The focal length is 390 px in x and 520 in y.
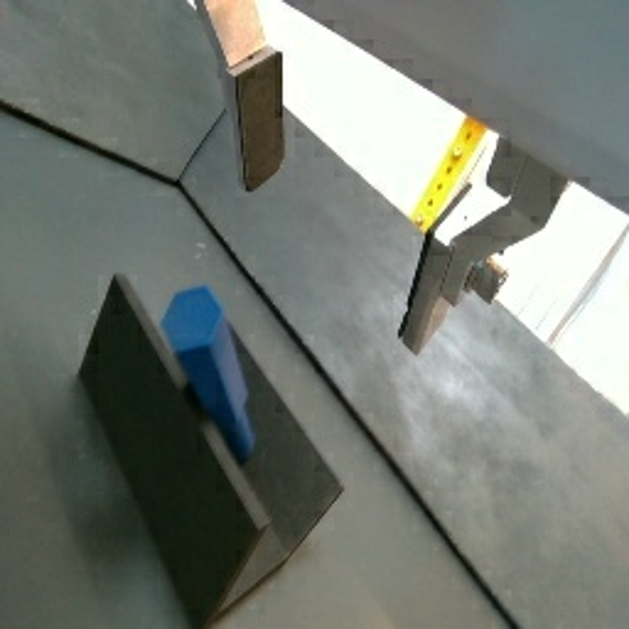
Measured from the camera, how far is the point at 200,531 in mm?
151

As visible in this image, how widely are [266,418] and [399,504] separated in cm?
15.1

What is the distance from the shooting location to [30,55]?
367 millimetres

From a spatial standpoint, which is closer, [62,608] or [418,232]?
[62,608]

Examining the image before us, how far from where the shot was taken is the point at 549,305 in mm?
498

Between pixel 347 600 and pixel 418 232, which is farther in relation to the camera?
pixel 418 232

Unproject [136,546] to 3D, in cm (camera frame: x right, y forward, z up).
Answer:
(-7.1, 15.9, -7.2)

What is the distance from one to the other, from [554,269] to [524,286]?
0.038m

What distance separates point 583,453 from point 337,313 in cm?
25.1

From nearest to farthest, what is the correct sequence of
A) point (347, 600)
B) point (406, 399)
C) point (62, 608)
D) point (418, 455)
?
point (62, 608)
point (347, 600)
point (418, 455)
point (406, 399)

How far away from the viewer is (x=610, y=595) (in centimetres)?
29.9

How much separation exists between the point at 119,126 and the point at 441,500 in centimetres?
45.3

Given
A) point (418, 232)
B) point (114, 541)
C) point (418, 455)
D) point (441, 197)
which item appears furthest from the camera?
point (441, 197)

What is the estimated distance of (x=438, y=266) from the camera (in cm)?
11.7

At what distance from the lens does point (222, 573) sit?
144 mm

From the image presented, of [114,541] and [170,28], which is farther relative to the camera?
[170,28]

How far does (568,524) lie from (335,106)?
59.3cm

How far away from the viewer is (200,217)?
1.633 ft

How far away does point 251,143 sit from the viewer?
0.436 feet

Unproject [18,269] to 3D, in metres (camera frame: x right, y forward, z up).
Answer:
(-0.171, 0.226, 0.021)

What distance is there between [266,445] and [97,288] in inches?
5.71

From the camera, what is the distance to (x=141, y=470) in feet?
0.562

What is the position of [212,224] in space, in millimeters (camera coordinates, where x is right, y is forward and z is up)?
(-119, 484, 87)
